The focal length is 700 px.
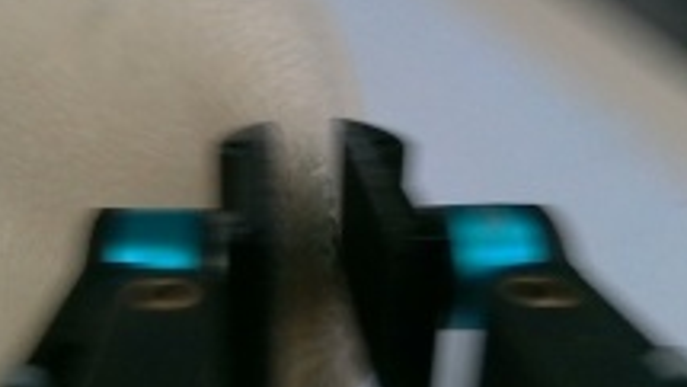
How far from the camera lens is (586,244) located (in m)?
0.285

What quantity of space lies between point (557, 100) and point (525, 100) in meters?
0.015

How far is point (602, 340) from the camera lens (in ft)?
0.227

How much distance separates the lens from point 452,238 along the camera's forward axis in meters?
0.084

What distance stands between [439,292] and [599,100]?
271 millimetres

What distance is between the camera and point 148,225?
0.083 m

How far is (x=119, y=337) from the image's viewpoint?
6.3 centimetres

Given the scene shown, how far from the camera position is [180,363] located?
2.36 inches

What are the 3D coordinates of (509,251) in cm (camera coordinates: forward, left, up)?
(8.3, -1.8, -0.6)

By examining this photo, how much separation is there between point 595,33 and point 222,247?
1.101ft

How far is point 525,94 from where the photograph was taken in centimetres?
32.2

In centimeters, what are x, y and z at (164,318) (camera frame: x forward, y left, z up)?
(6.6, 1.7, -1.2)

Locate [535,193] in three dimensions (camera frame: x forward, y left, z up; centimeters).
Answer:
(29.4, -7.5, 0.0)

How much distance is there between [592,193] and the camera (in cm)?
29.9

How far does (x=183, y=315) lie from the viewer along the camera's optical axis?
0.217 feet
